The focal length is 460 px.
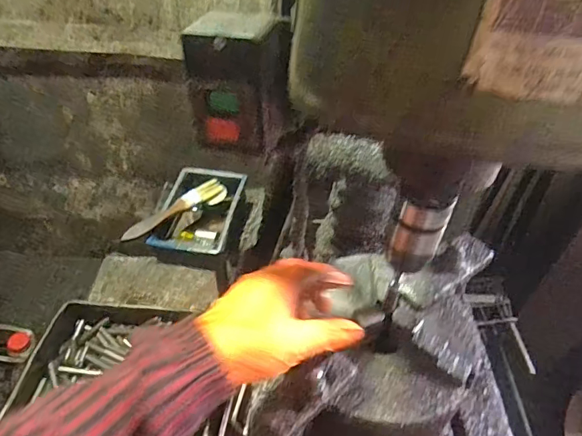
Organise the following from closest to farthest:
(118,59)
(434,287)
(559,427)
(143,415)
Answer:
(143,415), (434,287), (118,59), (559,427)

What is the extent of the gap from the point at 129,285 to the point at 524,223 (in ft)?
3.831

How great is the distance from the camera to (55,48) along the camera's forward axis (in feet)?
3.867

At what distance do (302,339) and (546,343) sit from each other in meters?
1.282

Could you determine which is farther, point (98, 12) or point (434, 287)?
point (98, 12)

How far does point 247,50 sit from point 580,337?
141.9 cm

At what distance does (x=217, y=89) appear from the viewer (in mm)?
313

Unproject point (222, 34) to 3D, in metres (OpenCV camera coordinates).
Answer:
(-0.044, -0.117, 0.294)

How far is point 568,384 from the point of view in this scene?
1.376 meters

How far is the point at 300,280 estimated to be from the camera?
387mm

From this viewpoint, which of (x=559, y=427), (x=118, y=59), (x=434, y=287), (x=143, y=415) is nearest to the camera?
(x=143, y=415)

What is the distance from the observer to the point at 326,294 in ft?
1.413

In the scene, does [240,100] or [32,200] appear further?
[32,200]

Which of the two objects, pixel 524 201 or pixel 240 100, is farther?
pixel 524 201

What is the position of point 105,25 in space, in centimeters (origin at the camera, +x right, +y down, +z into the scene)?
(-46.2, -47.9, 114.5)

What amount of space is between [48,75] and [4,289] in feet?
3.090

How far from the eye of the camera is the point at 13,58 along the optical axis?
1.215 meters

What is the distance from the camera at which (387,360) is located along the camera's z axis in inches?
17.57

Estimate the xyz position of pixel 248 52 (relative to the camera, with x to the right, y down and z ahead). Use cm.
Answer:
(-2.8, -10.8, 30.0)

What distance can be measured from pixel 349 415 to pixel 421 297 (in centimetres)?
15.5

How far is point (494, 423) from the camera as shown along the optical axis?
1.604 feet

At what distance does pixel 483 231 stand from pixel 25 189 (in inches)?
61.30

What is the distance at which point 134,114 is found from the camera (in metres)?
1.388
